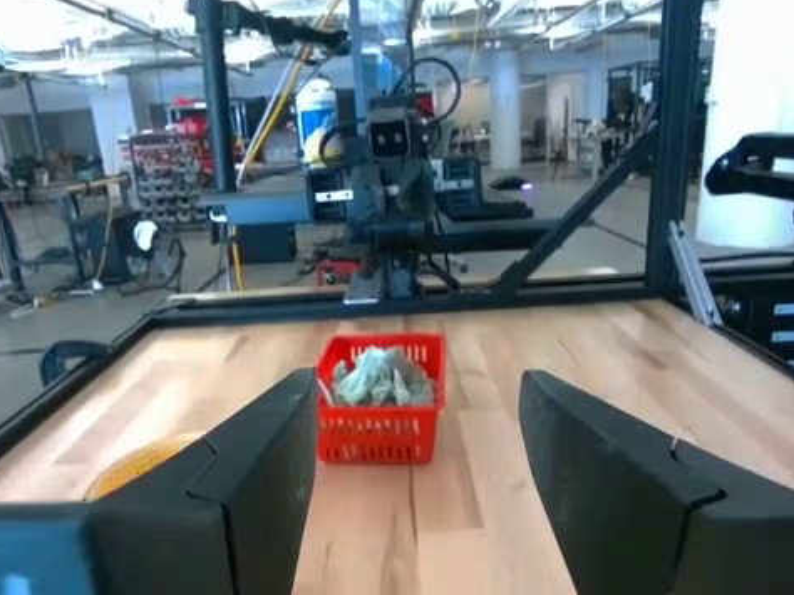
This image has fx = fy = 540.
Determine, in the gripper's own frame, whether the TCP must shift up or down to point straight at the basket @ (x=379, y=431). down
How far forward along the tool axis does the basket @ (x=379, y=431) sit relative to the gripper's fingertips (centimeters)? 20.5
